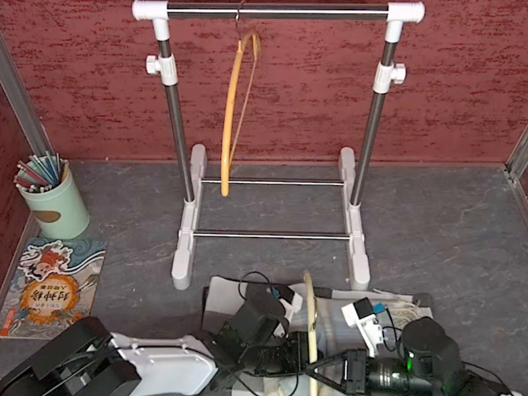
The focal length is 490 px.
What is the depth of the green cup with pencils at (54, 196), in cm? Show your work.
Opposite edges: (30, 208), (77, 184)
True size ≈ 11.4 cm
Apparent size = √((77 - 30)² + (208 - 184)²) = 53 px
Distance = focal length × true size / apparent size = 490 × 11.4 / 53 = 105.4 cm
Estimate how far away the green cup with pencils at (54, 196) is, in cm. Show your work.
Opposite edges: (33, 155), (74, 237)
True size ≈ 19.3 cm
Apparent size = √((74 - 33)² + (237 - 155)²) = 92 px
Distance = focal length × true size / apparent size = 490 × 19.3 / 92 = 102.8 cm
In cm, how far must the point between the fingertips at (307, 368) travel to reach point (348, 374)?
7.7
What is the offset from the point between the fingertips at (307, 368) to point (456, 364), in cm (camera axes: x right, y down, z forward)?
18.6, -4.6, -12.6
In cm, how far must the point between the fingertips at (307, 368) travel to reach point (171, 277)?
34.8
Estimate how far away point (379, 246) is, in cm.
107.8
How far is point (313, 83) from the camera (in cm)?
108.4
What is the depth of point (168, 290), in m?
1.002
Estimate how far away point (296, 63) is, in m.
1.040
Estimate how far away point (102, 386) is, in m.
0.463
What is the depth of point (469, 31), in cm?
98.8
